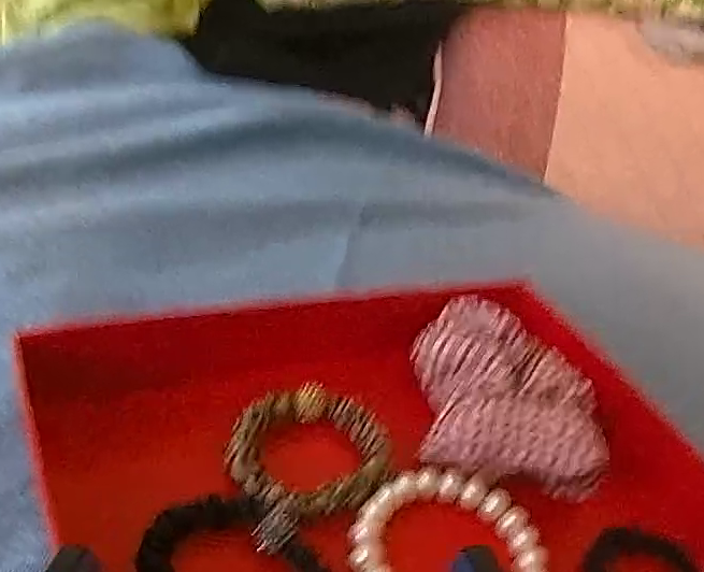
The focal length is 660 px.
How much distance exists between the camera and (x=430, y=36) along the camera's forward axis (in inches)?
23.21

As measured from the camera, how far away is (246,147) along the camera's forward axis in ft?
1.419

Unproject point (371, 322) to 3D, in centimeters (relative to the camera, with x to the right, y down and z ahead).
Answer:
(0.8, 1.5, 27.4)

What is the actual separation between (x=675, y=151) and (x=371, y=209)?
33.7 centimetres

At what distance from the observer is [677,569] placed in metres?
0.216

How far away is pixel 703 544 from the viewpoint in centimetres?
22.6

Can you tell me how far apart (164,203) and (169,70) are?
0.216 m

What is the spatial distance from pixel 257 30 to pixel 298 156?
0.196 m

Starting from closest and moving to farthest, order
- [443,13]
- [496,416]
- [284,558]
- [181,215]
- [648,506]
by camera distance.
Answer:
[284,558] < [496,416] < [648,506] < [181,215] < [443,13]

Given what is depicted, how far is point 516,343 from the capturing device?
0.264 meters

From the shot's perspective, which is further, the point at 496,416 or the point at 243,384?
the point at 243,384

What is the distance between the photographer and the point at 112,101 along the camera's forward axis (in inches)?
16.87

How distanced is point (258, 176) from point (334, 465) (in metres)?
0.233

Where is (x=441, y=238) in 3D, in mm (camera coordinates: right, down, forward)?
(57, -31, 416)

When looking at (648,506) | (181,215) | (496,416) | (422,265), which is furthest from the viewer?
(422,265)

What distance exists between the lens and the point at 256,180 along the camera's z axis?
1.334ft

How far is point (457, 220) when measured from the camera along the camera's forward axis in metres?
0.443

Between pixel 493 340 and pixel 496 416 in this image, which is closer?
pixel 496 416

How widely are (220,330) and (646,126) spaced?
48.4cm

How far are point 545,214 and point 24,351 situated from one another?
40.8 cm

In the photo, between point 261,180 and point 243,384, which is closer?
point 243,384

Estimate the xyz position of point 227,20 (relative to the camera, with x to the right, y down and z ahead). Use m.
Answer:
(-0.109, -0.250, 0.572)

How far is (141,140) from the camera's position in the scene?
1.287ft
